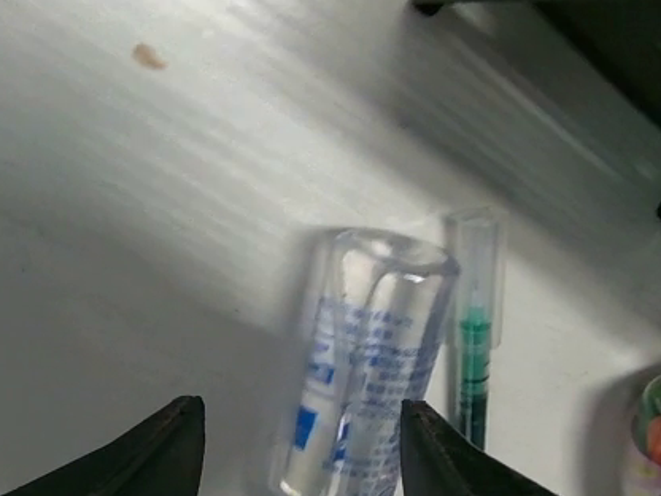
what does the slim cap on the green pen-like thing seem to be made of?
it looks like clear plastic.
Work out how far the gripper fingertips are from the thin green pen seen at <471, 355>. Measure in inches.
2.3 in
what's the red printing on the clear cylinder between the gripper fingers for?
the printing is blue, not red
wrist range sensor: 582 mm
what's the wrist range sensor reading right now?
it's reading 582 mm.
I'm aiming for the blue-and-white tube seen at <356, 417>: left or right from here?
right
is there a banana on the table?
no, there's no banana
